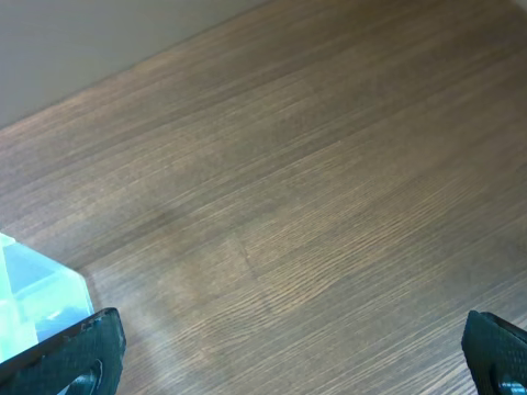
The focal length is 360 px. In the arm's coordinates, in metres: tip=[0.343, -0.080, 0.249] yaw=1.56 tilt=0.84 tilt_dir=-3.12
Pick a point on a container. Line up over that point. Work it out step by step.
Container: at (35, 289)
Spot straight below the gripper: (312, 344)
Offset right in the image ≈ -0.229 m
Offset up in the image ≈ 0.039 m
Image right, in the arm's axes = (cos(yaw), sin(yaw)) = (cos(1.56), sin(1.56)) = (0.011, 1.000)
Image up, in the arm's axes = (-sin(yaw), cos(yaw)) = (-1.000, 0.011)
Move = offset right × image right + offset up × image up = -0.229 × (0.011, 1.000) + 0.039 × (-1.000, 0.011) = (-0.042, -0.229) m
New position = tip + move = (0.343, -0.080) + (-0.042, -0.229) = (0.301, -0.309) m
Length of the move = √((-0.042)² + (-0.229)²) = 0.233 m
Already lined up (within 0.02 m)? 0.233 ≥ 0.02, so no
